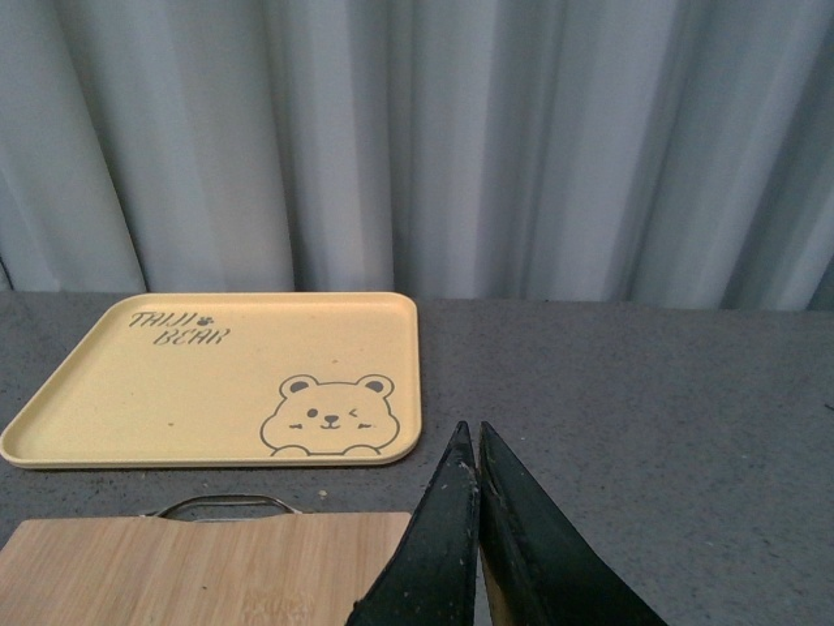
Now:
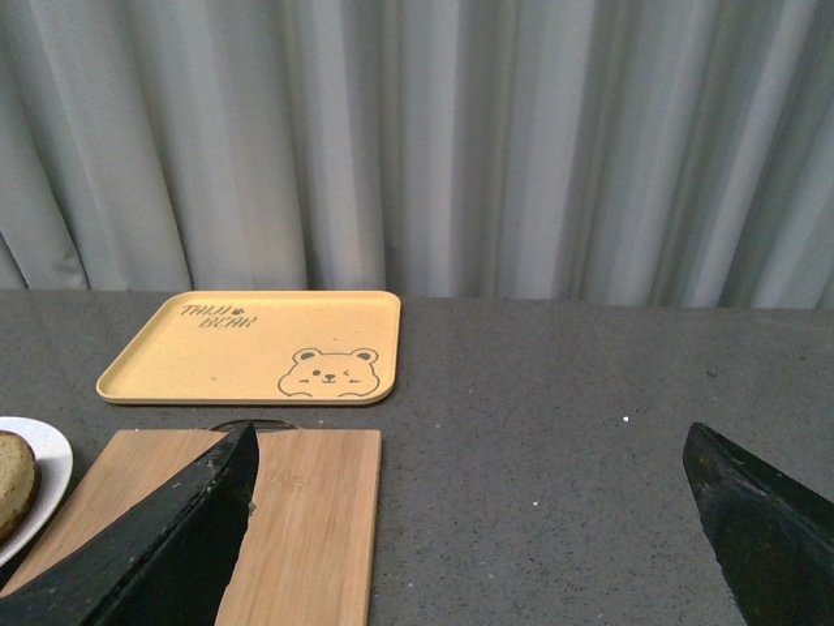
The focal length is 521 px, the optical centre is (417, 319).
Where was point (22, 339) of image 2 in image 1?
out of view
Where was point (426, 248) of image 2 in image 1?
[446, 238]
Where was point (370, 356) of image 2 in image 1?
[384, 387]
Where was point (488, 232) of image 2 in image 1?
[523, 217]
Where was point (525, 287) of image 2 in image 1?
[568, 287]
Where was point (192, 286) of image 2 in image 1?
[145, 284]
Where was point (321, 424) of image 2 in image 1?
[323, 498]
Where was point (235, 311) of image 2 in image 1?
[201, 320]
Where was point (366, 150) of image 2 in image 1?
[372, 109]
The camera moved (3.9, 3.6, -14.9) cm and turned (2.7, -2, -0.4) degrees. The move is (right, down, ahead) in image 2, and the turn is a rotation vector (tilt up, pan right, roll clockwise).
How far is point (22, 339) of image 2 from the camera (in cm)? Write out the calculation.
In image 1: out of view, so can't triangulate
Depth ≈ 64.1 cm
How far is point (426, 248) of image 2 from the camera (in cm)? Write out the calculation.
In image 1: (446, 238)
Lens distortion: small
Without the rotation = (446, 238) rotated by (-2.7, 2, 0.4) degrees = (465, 263)
Parallax in x = 465 − 426 = 39 px
Pixels from centre = 465 − 417 = 48 px
Depth = (focal length × move right − pixels from centre × move ahead) ÷ parallax = (521 × 3.9 − 48 × (-14.9)) ÷ 39 = (2031.9 − (-715.2)) ÷ 39 = 2747.1 ÷ 39 = 70.4 cm
